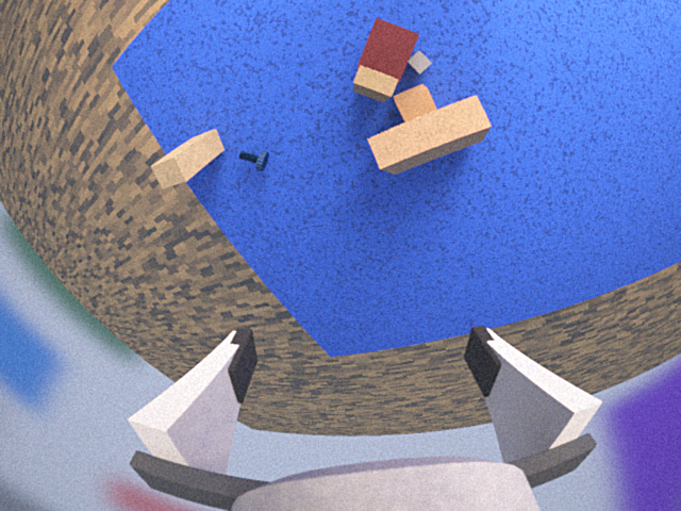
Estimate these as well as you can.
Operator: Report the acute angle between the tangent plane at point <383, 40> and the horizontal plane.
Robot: approx. 0°
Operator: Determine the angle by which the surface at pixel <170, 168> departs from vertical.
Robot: approx. 90°
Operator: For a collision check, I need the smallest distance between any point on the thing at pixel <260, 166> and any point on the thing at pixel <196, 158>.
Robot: approx. 4 cm
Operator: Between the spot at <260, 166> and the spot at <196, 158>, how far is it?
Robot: approx. 12 cm
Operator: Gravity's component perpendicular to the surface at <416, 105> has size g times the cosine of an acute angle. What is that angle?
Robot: approx. 0°
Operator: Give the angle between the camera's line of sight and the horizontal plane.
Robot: approx. 49°
